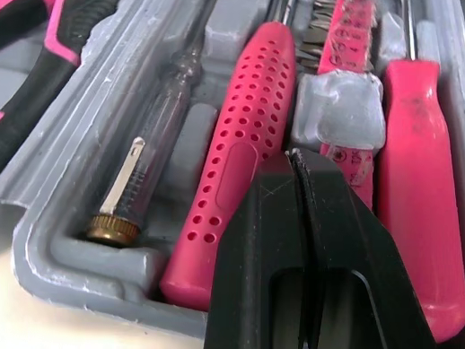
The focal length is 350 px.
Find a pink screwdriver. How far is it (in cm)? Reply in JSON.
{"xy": [420, 171], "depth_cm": 9.9}
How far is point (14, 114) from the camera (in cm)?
10.2
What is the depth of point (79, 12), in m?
0.128
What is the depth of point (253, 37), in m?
0.129
